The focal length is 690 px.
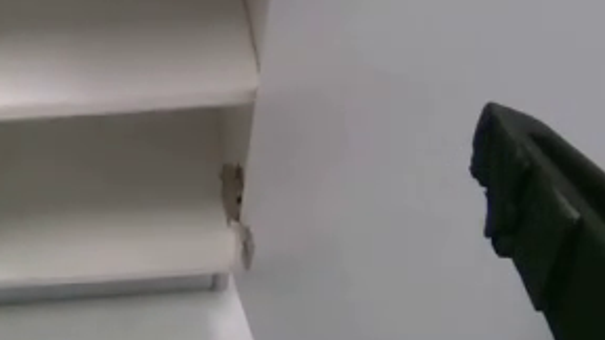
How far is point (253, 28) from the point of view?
534 mm

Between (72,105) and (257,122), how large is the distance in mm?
141

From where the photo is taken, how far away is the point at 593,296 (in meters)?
0.101

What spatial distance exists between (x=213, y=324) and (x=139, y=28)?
1.357 feet

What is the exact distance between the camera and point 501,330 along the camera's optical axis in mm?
261

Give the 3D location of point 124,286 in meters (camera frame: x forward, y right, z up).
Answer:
(0.821, -0.218, -0.144)

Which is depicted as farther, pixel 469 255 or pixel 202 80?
pixel 202 80

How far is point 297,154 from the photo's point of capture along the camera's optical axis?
0.449 m

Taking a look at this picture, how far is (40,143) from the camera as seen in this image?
2.530 ft

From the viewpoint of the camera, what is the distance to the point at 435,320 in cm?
30.9

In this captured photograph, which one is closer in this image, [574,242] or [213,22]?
[574,242]

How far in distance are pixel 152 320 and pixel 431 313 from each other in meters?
0.565

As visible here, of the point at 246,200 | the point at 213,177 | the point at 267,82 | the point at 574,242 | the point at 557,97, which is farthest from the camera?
the point at 213,177

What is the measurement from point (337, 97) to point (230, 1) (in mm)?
232

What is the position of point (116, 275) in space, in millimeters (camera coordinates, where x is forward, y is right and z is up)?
(705, -197, -113)

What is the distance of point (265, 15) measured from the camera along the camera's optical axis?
45.4cm

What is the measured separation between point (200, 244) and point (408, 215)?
0.450 metres

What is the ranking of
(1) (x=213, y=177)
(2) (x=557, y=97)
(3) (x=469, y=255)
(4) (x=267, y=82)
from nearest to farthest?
1. (2) (x=557, y=97)
2. (3) (x=469, y=255)
3. (4) (x=267, y=82)
4. (1) (x=213, y=177)

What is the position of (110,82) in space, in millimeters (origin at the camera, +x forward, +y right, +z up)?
(499, -145, 65)

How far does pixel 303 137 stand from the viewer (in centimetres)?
42.8

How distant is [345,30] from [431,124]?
0.081 metres

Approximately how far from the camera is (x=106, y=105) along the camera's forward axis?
0.495 meters

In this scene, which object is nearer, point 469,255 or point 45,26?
point 469,255
